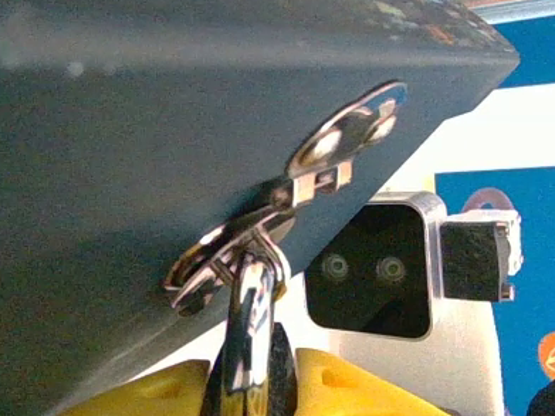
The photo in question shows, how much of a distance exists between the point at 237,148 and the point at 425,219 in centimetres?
11.7

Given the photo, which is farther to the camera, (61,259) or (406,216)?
(406,216)

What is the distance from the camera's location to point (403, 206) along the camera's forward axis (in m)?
0.171

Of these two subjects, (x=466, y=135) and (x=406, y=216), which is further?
(x=466, y=135)

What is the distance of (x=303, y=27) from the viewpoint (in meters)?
0.059

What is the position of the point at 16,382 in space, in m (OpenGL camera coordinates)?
(-0.035, -0.024, -0.074)

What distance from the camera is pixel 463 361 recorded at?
182 millimetres

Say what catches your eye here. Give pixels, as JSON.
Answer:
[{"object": "silvery hasp", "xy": [351, 141]}]

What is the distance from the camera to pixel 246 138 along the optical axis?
6.2cm

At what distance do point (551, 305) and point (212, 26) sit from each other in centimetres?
71.3

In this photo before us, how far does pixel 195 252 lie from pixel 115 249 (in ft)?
0.056

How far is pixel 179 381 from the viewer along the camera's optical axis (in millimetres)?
82

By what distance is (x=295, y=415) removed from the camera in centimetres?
7.4

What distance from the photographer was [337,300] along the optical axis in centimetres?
18.5

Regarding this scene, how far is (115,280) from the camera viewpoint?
69 mm

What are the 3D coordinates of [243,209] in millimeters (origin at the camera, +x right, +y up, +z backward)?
(-5, 0, -79)

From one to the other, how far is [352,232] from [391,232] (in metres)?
0.012
